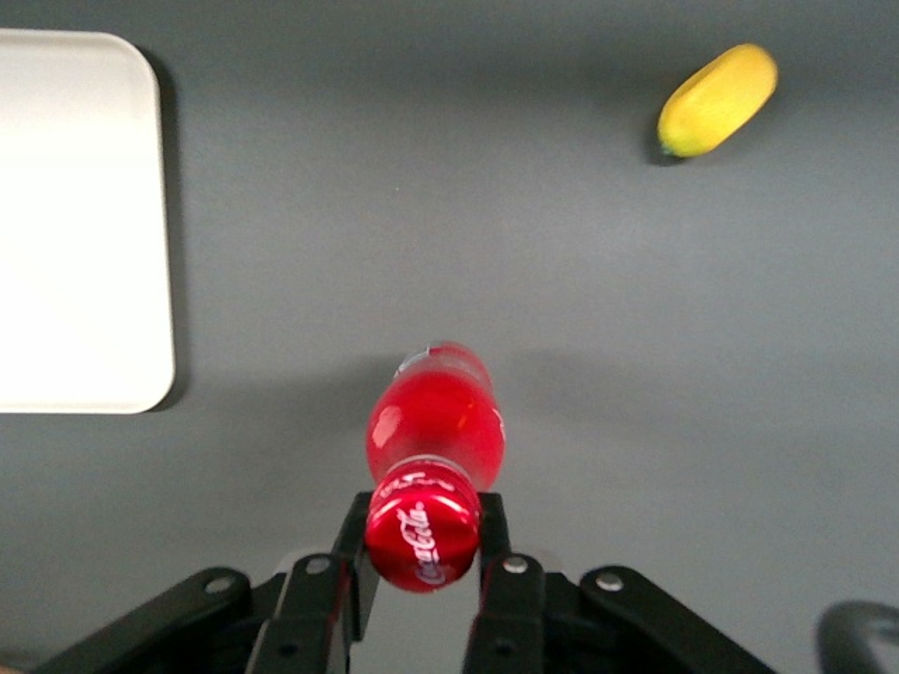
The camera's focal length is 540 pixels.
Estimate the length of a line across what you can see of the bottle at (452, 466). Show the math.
True span: about 4.3 cm
Endpoints: (369, 465), (498, 467)
Apparent span = sqrt((498 - 369)^2 + (467 - 465)^2) = 129 px
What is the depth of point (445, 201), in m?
0.398
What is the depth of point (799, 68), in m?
0.393
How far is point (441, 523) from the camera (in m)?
0.122
